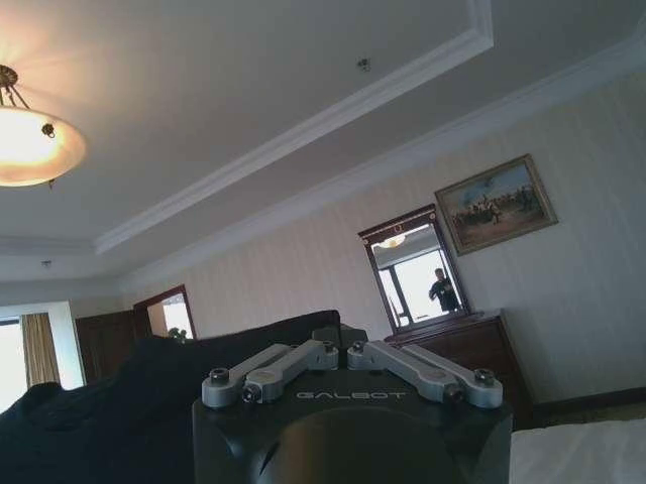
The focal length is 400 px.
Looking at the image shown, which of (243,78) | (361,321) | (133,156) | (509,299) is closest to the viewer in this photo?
(243,78)

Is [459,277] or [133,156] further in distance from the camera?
[459,277]

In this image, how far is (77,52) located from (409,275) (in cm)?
275.1

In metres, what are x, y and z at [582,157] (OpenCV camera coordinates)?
(1.965, -0.650, 2.919)

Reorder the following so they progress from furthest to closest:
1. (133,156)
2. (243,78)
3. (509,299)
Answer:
(509,299) → (133,156) → (243,78)

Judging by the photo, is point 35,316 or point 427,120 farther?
point 35,316

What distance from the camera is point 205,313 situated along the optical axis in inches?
173.04

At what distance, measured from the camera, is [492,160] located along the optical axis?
3.196 metres

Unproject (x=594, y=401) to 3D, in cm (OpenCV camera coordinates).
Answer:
(199.4, 114.0, 284.3)

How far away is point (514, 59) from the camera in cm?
259.5

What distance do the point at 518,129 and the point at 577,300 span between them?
4.564 ft

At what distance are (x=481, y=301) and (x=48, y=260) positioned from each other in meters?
3.847

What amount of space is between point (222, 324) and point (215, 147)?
2187mm

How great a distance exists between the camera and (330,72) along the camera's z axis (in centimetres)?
233.7

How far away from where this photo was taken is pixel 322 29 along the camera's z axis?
1980mm

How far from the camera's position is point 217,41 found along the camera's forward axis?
1848 millimetres

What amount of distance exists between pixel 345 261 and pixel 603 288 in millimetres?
2015

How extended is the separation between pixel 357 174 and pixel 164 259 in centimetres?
255.9

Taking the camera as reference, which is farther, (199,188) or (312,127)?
(199,188)

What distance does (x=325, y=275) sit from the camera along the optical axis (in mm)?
3799

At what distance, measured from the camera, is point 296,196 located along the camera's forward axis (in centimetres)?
388.7

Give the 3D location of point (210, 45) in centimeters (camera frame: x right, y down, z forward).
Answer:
(-51.4, -94.6, 186.3)

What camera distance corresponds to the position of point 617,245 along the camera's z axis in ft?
9.230
